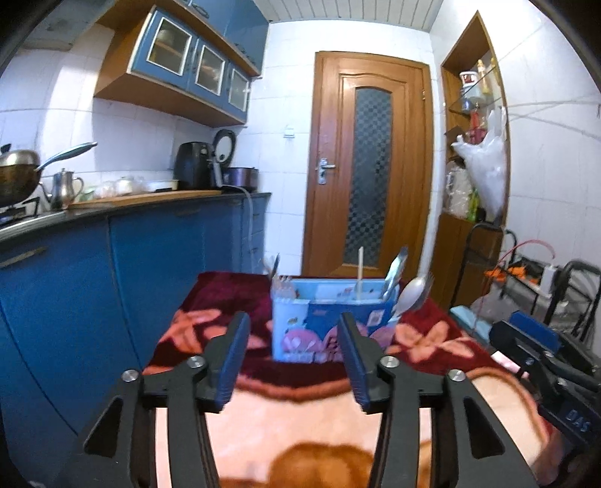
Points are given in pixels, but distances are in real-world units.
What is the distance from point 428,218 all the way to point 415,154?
45.6 centimetres

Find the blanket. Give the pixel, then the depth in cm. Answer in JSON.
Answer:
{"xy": [301, 420], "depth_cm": 21.5}

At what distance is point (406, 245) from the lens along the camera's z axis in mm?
1494

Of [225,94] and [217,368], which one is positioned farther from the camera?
[225,94]

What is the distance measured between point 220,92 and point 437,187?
1533mm

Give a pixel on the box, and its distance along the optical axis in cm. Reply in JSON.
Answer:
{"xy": [327, 322], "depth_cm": 29.1}

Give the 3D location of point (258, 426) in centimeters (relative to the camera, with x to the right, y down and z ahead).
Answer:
(-4.1, 18.5, 20.2)

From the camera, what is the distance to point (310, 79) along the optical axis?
131.9cm

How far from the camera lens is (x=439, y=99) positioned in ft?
3.704

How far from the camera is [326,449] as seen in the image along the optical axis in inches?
6.93

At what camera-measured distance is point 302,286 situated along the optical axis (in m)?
0.343

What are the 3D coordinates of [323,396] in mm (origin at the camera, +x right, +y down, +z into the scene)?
(35, 174, 250)

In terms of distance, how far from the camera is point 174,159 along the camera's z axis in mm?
1256

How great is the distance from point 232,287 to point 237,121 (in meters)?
1.380

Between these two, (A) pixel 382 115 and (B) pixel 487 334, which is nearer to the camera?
(B) pixel 487 334

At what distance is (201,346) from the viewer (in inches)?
13.57

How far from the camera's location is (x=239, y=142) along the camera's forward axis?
1.566 meters

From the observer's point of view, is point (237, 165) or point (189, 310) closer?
point (189, 310)

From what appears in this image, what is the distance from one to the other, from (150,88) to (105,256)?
0.795 m
